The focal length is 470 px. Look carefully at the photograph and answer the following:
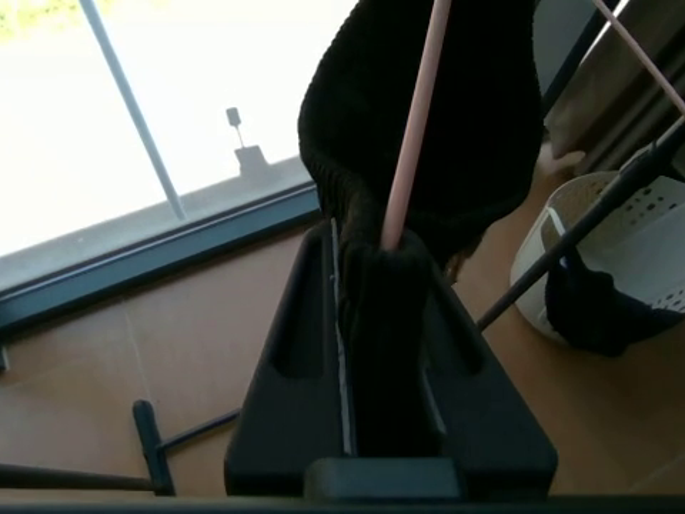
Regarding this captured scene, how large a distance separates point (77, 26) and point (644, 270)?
4.347ft

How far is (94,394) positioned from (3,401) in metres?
0.218

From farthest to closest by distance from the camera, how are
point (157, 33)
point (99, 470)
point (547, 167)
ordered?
1. point (547, 167)
2. point (99, 470)
3. point (157, 33)

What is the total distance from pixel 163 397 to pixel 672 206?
1328 millimetres

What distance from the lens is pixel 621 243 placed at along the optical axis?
3.961 feet

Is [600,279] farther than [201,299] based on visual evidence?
No

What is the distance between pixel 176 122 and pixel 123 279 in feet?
1.528

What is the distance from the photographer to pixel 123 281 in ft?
4.024

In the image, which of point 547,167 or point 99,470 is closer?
point 99,470

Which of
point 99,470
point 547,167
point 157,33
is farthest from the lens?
point 547,167

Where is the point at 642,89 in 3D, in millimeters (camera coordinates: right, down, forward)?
(783, -439, 1224)

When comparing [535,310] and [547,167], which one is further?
[547,167]

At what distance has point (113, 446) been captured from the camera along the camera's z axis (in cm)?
106.9

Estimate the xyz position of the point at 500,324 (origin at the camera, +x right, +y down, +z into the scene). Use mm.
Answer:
(430, 186, 1280)

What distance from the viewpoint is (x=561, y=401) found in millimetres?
1190

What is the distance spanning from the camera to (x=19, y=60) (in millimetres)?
757

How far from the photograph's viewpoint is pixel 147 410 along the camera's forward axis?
3.583 ft

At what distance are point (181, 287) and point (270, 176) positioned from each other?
1.317 feet

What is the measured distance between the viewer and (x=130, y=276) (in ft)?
4.032

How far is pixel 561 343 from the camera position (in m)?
1.263

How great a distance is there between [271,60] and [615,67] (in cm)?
86.5

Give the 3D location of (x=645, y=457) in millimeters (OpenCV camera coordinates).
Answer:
(742, 492, 1144)

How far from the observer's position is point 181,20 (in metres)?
0.823
